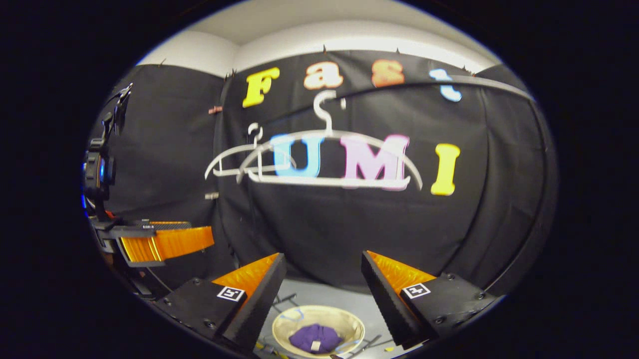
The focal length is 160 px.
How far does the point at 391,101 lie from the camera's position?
66.9 cm

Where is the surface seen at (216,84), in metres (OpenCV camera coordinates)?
(-0.809, -0.876, 0.794)

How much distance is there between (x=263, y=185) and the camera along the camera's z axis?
0.942m

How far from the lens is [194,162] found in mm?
813

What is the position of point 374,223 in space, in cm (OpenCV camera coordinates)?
(28.7, 24.3, 79.2)

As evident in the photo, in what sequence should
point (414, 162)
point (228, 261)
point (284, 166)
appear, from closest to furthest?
1. point (414, 162)
2. point (284, 166)
3. point (228, 261)

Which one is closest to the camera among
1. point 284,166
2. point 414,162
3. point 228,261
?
point 414,162

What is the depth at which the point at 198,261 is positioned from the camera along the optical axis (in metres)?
0.850

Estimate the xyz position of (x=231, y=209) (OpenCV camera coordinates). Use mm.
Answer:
(-644, 211, 1011)

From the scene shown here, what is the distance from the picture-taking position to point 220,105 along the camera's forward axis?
0.899 m

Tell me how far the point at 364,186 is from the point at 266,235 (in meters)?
0.760

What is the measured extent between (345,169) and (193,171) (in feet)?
3.184

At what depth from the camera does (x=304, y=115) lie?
798 millimetres

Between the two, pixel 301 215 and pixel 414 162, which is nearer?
pixel 414 162

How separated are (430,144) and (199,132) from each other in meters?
1.401

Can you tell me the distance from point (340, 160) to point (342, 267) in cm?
76.3

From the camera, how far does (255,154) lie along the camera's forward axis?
0.906 metres

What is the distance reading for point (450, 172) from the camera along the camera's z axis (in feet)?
2.048

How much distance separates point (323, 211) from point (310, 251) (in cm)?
34.5

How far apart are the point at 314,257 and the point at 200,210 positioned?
867 millimetres

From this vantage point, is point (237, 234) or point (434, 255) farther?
point (237, 234)

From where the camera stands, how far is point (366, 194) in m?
0.784

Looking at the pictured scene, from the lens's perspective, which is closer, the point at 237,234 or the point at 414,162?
the point at 414,162
